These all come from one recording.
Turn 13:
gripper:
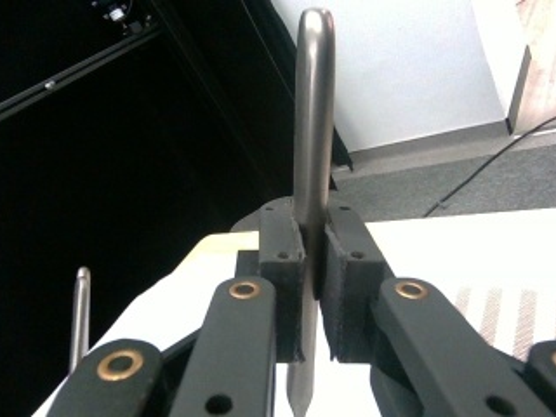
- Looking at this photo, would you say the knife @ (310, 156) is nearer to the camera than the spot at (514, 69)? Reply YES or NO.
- YES.
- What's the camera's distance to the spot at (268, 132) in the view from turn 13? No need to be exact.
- Roughly 1.5m.
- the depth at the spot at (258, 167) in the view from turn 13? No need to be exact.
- Roughly 1.6m.
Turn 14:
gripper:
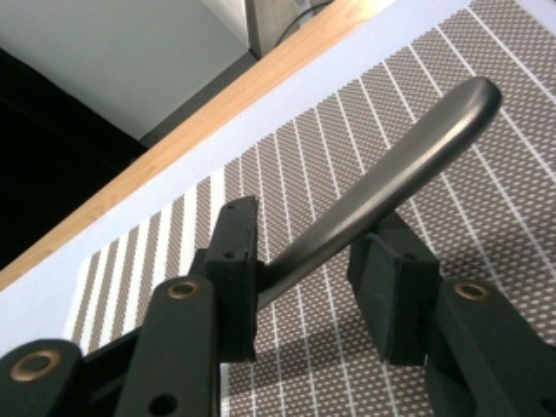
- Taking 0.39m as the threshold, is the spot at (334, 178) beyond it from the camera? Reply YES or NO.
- NO.
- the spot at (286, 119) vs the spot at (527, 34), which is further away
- The spot at (286, 119).
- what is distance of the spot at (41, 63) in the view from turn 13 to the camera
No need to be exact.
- Roughly 1.2m.
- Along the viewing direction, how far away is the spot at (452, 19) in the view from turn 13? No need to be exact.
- Roughly 1.4m.
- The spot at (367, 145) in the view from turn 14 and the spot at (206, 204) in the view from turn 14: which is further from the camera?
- The spot at (206, 204) in the view from turn 14.
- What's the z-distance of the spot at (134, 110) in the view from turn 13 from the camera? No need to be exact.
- Roughly 1.4m.
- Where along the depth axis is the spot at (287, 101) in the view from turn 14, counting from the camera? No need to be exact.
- Roughly 0.2m.
